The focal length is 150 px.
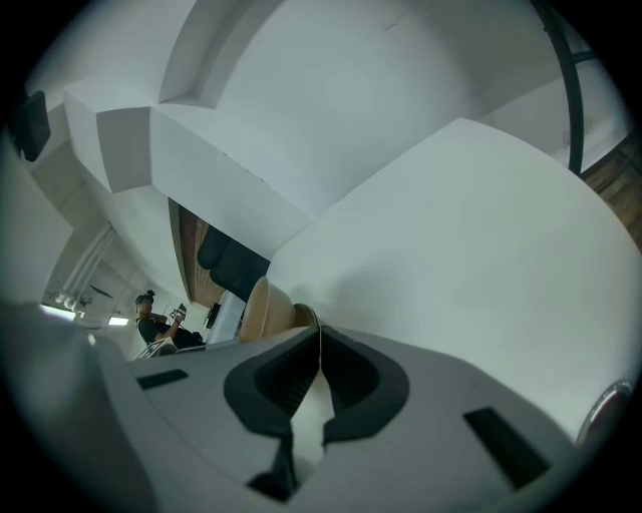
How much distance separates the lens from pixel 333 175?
0.39m

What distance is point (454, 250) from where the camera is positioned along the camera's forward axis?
5.08 inches

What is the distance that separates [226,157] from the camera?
1.213 feet

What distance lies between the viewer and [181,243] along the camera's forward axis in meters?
1.16

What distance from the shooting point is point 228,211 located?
54.6 centimetres

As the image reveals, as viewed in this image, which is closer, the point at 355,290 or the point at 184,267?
the point at 355,290

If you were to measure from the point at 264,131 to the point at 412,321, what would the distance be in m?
0.48

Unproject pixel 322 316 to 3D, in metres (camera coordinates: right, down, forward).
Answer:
(0.006, 0.103, 0.237)

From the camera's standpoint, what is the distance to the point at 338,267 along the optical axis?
0.906 ft

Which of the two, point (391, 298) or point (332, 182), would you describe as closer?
point (391, 298)

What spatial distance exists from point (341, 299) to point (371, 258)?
7.8 cm

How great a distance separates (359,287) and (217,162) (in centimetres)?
53.4

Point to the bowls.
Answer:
[264, 307]

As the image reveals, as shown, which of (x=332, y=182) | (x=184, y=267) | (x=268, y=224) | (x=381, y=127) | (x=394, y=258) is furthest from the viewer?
(x=184, y=267)

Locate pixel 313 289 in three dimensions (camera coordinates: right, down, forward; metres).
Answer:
(-0.011, 0.072, 0.298)

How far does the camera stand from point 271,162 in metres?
0.38

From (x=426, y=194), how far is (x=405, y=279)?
0.459ft

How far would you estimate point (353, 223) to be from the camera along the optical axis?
1.025 ft
